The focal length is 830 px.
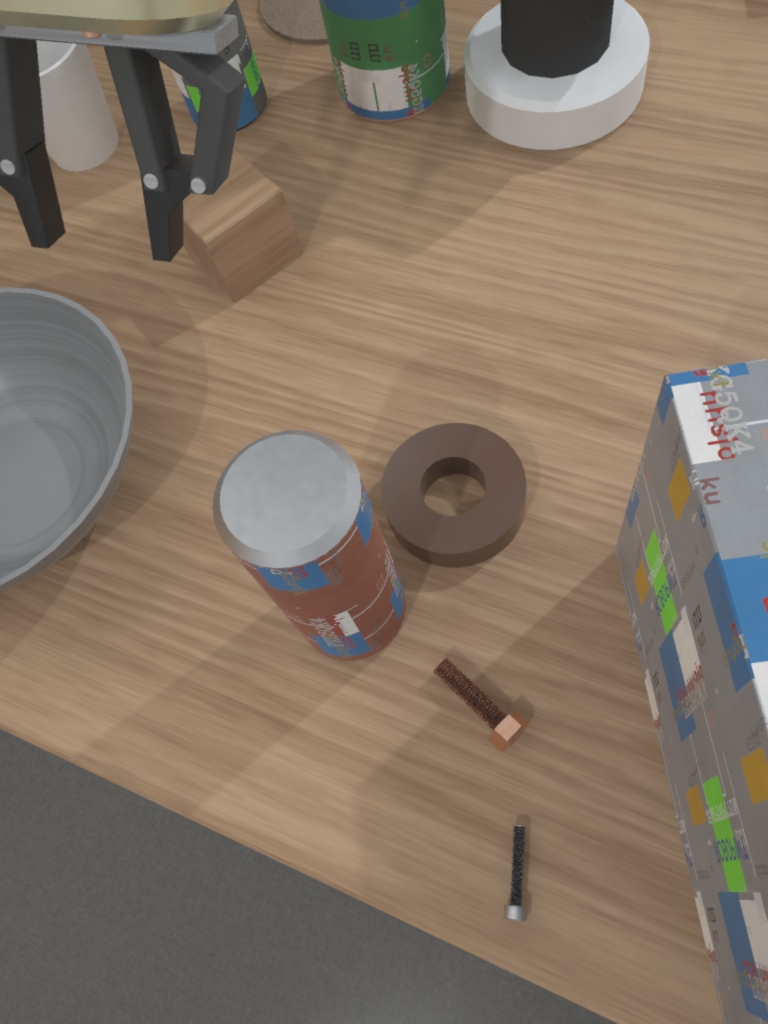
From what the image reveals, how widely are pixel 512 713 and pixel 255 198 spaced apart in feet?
0.998

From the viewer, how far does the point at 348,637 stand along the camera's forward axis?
357 millimetres

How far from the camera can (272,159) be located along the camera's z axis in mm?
541

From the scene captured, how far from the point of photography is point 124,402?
430 millimetres

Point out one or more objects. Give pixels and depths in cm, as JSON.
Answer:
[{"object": "can", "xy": [312, 541], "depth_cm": 27.6}]

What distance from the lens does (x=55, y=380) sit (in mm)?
473

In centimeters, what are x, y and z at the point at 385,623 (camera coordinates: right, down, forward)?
(0.1, 4.9, 36.9)

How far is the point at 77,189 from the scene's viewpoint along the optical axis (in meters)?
0.557

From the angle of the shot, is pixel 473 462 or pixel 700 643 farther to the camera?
pixel 473 462

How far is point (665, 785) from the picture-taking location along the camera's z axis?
353mm

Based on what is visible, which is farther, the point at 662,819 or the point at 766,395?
the point at 662,819

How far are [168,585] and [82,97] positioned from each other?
32.0 cm

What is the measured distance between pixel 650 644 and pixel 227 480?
7.37 inches

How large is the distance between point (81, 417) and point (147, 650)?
5.70 inches

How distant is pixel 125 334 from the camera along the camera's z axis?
499mm

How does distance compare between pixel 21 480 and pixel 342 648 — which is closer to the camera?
pixel 342 648

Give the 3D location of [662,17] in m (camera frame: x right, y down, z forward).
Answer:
(0.182, -0.323, 0.542)

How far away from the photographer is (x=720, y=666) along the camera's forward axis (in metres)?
0.248
